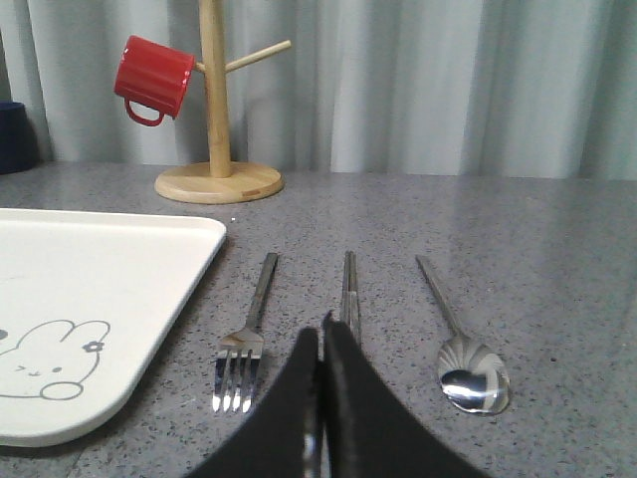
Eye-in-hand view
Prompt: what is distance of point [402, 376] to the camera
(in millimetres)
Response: Estimated at 269 millimetres.

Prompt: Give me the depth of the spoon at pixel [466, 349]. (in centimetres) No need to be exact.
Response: Looks like 29 centimetres.

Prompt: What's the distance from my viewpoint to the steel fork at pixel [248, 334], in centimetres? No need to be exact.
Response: I'd estimate 28 centimetres.

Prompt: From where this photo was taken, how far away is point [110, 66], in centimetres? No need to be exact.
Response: Approximately 65 centimetres.

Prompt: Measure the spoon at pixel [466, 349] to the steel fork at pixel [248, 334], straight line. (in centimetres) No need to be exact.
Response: Straight line: 13 centimetres.

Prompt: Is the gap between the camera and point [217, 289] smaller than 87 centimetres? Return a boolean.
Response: True

